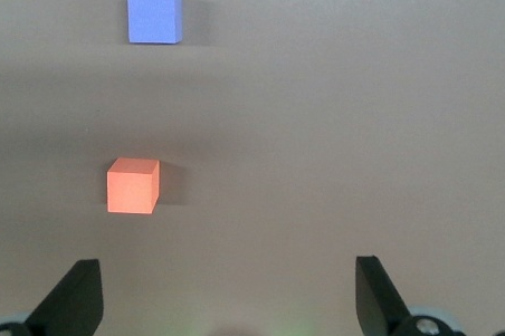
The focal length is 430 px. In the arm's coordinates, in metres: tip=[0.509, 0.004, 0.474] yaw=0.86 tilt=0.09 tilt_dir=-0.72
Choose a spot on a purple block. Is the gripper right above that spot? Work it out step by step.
Purple block: at (155, 19)
Spot straight below the gripper: (246, 80)
Gap right in the image ≈ -0.115 m
Gap up in the image ≈ 0.090 m
Image right, in the arm's axes = (cos(yaw), sin(yaw)) = (cos(0.86), sin(0.86)) = (0.652, 0.758)
Image up, in the arm's axes = (-sin(yaw), cos(yaw)) = (-0.758, 0.652)
Move = gap right * image right + gap up * image up = -0.115 * (0.652, 0.758) + 0.090 * (-0.758, 0.652) = (-0.143, -0.028) m
Target = tip + move = (0.509, 0.004) + (-0.143, -0.028) = (0.366, -0.024) m
Distance to move = sqrt((-0.143)^2 + (-0.028)^2) = 0.146 m
Lined up (within 0.02 m)? 0.146 >= 0.02, so no
